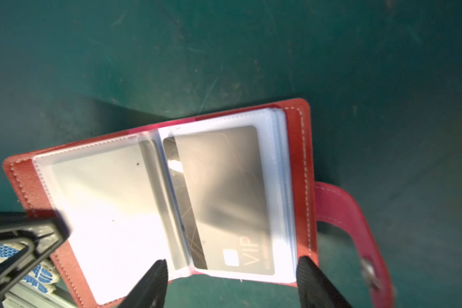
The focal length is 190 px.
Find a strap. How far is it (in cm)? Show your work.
Location: (345, 214)
Endpoints: (318, 182), (394, 300)
Size in pixels = √((394 − 318)² + (300 − 182)²) = 140 px
True size ≈ 7.6 cm
Distance from the camera = focal length × true size / size in pixels = 190 × 7.6 / 140 = 10.3 cm
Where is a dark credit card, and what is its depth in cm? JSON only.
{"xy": [225, 194], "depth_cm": 10.2}
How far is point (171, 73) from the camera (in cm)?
10.6
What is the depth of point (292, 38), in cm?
8.6
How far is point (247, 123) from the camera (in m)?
0.089
